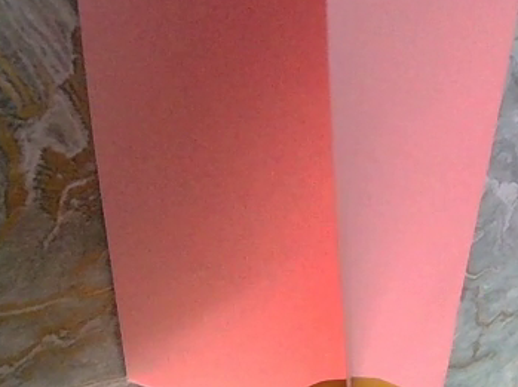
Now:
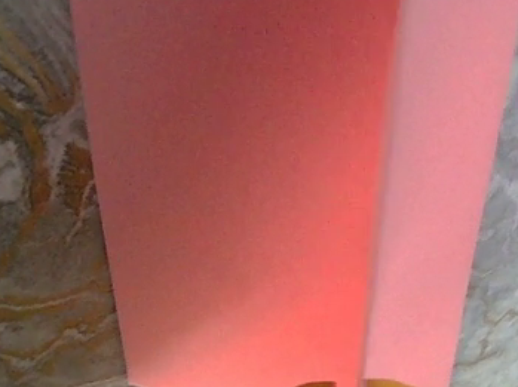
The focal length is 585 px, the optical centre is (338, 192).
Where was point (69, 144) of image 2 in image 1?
[44, 148]
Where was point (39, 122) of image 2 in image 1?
[14, 126]
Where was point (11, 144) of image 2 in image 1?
out of view
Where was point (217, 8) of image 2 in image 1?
[191, 10]
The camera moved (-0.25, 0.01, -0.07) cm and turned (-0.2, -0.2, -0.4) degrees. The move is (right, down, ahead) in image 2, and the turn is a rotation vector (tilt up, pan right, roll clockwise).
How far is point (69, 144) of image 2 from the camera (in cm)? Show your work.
Match in image 1: (44, 148)
Lens distortion: small
Corrected for the turn = (44, 148) rotated by (0.2, 0.2, 0.4) degrees = (47, 144)
Parallax in x = 47 - 69 = -22 px
Pixels from centre = 47 - 338 = -291 px
Depth = (focal length * move right - pixels from centre * move ahead) / parallax = (585 * (-0.25) - (-291) * (-0.07)) / (-22) = (-146.25 - 20.37) / (-22) = -166.62 / (-22) = 7.6 cm
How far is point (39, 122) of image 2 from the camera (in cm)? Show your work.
Match in image 1: (14, 126)
Lens distortion: small
Corrected for the turn = (14, 126) rotated by (0.2, 0.2, 0.4) degrees = (17, 122)
Parallax in x = 17 - 39 = -22 px
Pixels from centre = 17 - 338 = -321 px
Depth = (focal length * move right - pixels from centre * move ahead) / parallax = (585 * (-0.25) - (-321) * (-0.07)) / (-22) = (-146.25 - 22.47) / (-22) = -168.72 / (-22) = 7.7 cm
